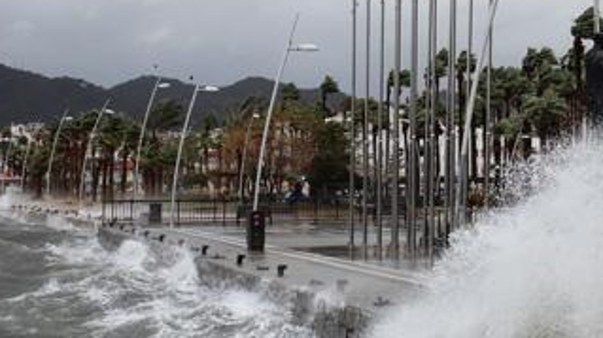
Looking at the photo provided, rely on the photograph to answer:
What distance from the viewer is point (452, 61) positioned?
34719 mm

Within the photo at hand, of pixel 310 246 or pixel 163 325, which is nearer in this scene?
pixel 163 325

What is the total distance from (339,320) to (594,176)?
18.8ft

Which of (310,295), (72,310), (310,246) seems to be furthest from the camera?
(310,246)

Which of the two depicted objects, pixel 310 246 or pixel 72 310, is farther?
pixel 310 246

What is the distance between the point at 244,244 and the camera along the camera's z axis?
41542 millimetres

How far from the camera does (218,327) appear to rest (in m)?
23.1

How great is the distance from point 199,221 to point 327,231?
13508 millimetres

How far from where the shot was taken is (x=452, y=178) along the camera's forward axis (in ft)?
114

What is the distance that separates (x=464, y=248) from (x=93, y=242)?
1508 inches

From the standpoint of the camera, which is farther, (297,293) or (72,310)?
(72,310)

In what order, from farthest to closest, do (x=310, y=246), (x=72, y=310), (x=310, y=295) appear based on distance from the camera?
(x=310, y=246), (x=72, y=310), (x=310, y=295)

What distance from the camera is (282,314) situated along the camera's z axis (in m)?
23.3

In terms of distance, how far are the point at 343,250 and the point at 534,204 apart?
67.9 ft

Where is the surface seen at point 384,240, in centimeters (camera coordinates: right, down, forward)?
(290, 251, 4285)

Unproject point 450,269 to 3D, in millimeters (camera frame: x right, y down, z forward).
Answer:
(2305, 1548, 18889)

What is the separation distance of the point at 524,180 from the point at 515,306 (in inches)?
216

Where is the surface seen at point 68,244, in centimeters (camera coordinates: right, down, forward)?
(-1005, 329, 5409)

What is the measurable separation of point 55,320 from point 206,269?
21.0 feet

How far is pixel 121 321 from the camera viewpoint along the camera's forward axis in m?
24.7

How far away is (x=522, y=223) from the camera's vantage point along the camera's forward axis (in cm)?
1664

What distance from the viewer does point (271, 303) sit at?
24.7 m

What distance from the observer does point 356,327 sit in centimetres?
1881
